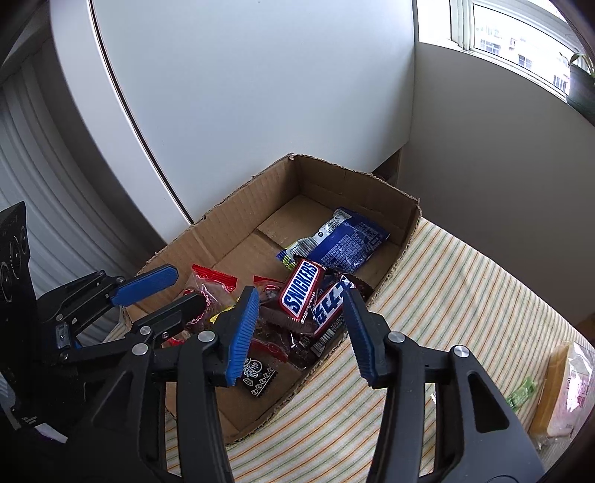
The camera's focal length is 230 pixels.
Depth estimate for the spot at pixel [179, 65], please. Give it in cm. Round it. 15cm.
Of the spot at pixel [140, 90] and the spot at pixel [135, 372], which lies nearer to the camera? The spot at pixel [135, 372].
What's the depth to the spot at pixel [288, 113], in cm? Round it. 28cm.
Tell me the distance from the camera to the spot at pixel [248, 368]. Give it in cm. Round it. 16cm.
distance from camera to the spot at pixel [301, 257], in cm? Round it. 21cm.
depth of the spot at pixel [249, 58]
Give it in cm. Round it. 19cm.
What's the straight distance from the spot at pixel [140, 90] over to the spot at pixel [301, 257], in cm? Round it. 22cm.
